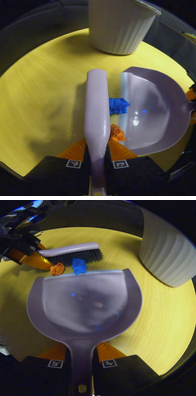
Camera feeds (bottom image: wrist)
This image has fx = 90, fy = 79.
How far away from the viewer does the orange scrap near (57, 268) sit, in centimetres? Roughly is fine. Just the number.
17
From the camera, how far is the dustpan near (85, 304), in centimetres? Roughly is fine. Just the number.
16
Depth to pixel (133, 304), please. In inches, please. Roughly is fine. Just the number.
6
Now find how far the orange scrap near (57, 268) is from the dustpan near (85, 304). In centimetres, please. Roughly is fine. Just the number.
11
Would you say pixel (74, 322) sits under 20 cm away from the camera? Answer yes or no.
yes
